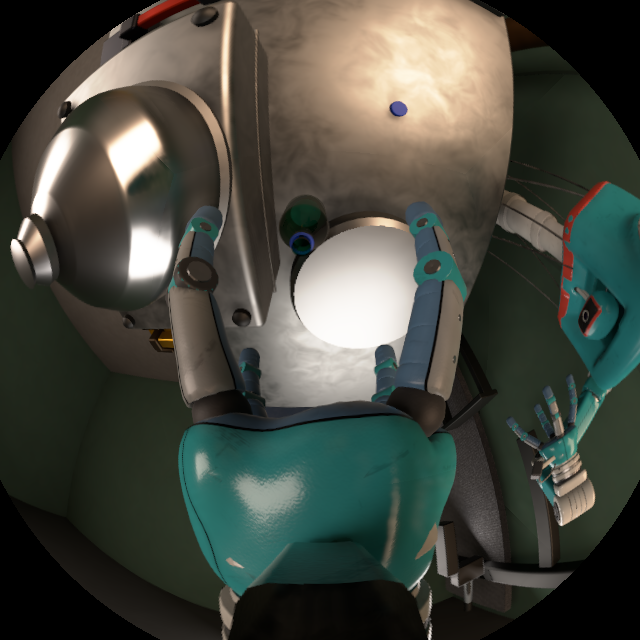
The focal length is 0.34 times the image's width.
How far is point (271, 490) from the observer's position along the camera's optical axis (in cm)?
2.6

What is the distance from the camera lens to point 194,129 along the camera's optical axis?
0.299ft

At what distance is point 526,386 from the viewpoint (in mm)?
785

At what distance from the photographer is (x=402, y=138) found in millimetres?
247

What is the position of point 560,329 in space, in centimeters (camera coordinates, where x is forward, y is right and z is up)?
(57.5, 117.7, -4.7)

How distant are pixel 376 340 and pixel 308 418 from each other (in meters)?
0.473

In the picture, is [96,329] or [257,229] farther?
[96,329]

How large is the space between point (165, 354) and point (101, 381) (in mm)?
1895

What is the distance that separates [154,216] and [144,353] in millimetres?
2781

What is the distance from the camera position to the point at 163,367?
2147mm

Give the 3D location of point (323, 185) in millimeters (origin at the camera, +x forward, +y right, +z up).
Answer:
(310, 6, 223)

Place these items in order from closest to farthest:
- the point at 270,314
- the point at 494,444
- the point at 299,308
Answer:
1. the point at 299,308
2. the point at 270,314
3. the point at 494,444

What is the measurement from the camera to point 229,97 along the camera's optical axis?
0.318ft

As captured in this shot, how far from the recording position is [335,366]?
646 millimetres

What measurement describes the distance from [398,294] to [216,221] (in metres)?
0.375

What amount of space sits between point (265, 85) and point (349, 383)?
799mm

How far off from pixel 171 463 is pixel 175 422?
1.695 feet

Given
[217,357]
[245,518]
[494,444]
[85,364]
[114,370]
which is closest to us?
[245,518]

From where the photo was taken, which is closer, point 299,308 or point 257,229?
point 257,229

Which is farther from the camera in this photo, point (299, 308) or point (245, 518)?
point (299, 308)

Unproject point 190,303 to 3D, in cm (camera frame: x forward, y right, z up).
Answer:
(5.1, -3.5, 0.4)

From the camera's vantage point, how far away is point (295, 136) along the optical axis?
25.0 centimetres

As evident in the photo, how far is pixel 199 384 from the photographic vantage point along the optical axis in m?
0.042
